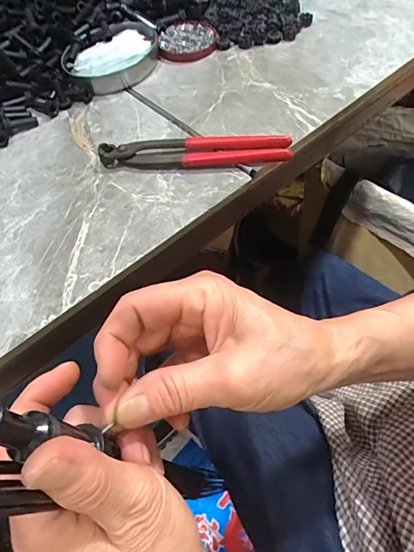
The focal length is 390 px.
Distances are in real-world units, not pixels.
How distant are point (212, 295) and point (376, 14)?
1.798ft

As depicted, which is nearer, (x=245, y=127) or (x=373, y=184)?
(x=245, y=127)

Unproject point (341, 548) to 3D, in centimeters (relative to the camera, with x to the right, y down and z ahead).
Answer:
(11.4, 23.1, 33.3)

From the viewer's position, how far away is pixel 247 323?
19.5 cm

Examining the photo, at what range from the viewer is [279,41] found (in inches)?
20.73

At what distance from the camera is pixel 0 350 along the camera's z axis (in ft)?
1.030

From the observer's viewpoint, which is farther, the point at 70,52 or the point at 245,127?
the point at 70,52

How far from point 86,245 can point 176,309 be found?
0.202m

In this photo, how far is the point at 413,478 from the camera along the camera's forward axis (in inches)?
12.84

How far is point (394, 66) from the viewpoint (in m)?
0.477

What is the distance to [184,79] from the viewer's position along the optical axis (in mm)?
500

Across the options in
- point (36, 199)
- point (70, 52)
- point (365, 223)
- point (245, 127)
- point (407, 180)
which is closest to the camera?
point (36, 199)

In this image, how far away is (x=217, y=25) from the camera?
1.792 feet

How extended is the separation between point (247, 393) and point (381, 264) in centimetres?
60.5

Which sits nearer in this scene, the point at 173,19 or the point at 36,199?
the point at 36,199

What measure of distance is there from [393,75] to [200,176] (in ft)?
0.927

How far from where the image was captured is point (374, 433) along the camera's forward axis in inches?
15.57

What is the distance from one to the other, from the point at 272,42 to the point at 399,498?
543mm

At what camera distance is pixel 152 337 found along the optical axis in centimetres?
20.6

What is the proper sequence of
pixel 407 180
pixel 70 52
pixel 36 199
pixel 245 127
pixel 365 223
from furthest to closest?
pixel 365 223 → pixel 407 180 → pixel 70 52 → pixel 245 127 → pixel 36 199

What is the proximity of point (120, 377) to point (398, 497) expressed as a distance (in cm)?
27.2

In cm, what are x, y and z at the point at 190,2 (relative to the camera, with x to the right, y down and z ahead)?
(-2.4, -38.4, 55.1)

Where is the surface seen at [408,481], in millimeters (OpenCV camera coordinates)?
(168, 171, 326)
